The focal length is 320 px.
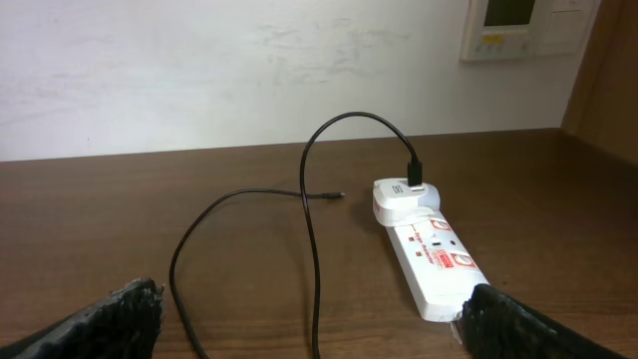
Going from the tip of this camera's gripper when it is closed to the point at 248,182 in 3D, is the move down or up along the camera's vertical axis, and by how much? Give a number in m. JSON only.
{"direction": "up", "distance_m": 0.029}

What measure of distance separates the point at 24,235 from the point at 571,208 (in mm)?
698

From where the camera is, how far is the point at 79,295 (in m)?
0.315

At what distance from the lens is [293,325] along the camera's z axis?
0.280 m

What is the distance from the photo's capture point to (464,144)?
60.6 cm

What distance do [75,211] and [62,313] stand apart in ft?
0.635

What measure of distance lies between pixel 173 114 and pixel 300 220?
33.5 cm

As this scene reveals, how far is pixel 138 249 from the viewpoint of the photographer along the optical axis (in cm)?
37.1

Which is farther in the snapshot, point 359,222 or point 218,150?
point 218,150

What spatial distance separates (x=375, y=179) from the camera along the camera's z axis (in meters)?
0.497

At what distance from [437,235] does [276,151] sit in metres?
0.345

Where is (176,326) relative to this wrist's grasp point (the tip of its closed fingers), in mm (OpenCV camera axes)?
(-121, 94, 186)

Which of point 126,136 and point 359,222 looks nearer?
point 359,222

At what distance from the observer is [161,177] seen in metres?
0.523

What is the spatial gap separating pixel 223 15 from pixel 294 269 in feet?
1.360

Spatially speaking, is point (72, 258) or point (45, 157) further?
point (45, 157)

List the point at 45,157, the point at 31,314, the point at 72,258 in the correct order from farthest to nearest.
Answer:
the point at 45,157 > the point at 72,258 > the point at 31,314

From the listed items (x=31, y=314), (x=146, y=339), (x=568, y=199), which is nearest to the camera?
(x=146, y=339)

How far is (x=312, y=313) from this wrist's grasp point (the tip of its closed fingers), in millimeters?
213

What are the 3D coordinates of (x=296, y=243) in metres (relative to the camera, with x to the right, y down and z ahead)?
(-0.022, 0.075, 0.373)

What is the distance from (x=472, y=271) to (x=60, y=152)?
27.42 inches

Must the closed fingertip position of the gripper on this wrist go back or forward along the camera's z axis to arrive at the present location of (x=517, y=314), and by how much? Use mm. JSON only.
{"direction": "back", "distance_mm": 21}

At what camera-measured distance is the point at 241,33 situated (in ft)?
1.728

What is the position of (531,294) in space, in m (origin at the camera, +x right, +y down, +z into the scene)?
(0.202, 0.108, 0.300)

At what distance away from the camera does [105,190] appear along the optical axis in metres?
0.490

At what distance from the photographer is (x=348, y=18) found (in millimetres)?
531

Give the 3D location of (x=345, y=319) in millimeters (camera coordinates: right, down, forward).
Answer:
(26, 123, 283)
